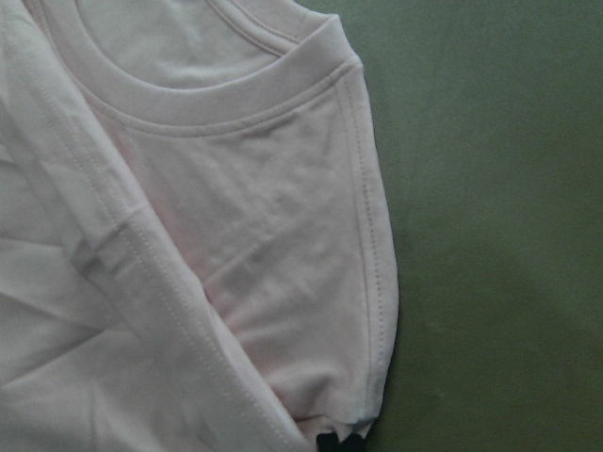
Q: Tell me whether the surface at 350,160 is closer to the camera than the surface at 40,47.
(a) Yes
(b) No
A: (a) Yes
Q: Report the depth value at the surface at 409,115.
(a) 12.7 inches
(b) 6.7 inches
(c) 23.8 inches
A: (b) 6.7 inches
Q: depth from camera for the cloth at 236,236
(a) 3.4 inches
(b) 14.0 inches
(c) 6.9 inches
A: (c) 6.9 inches
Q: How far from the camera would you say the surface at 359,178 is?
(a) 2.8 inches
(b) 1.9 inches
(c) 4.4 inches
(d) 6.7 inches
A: (d) 6.7 inches
